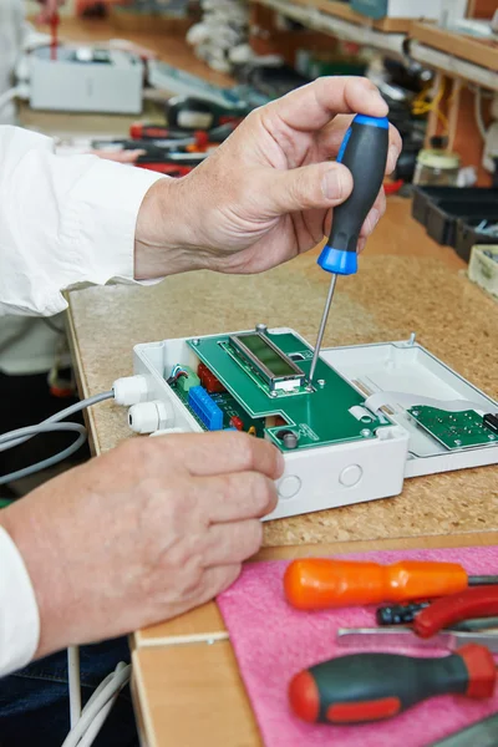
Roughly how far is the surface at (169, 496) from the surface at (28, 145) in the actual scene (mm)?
346 mm
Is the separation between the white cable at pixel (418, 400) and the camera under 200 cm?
Yes
